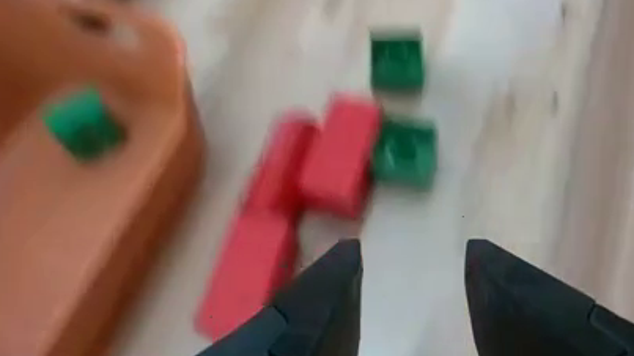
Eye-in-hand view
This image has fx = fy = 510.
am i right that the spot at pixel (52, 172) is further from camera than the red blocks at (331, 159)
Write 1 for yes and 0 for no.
1

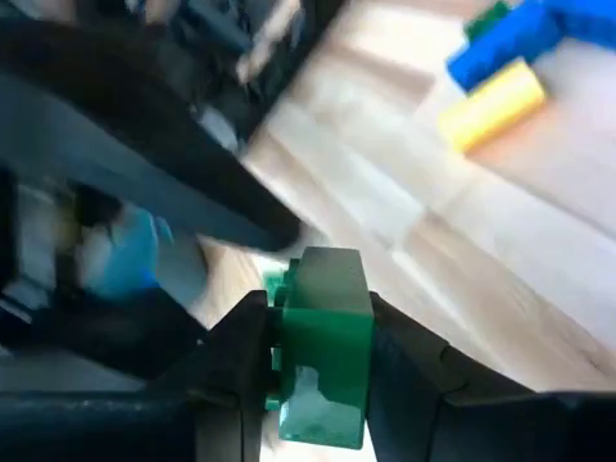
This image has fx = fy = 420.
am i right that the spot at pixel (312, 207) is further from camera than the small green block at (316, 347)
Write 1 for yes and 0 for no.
1

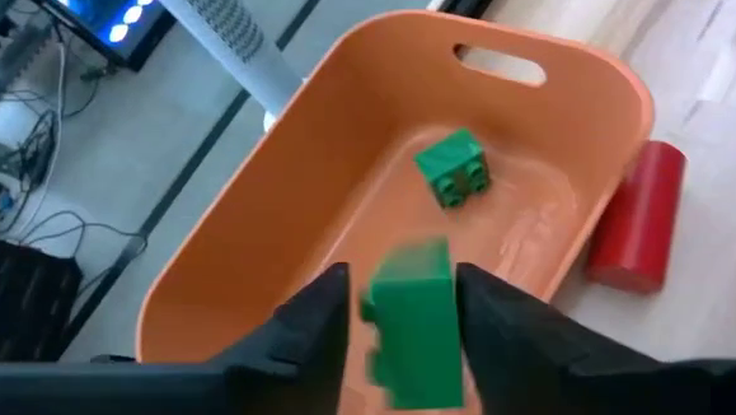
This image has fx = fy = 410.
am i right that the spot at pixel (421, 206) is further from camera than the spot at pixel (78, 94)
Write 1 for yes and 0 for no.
0

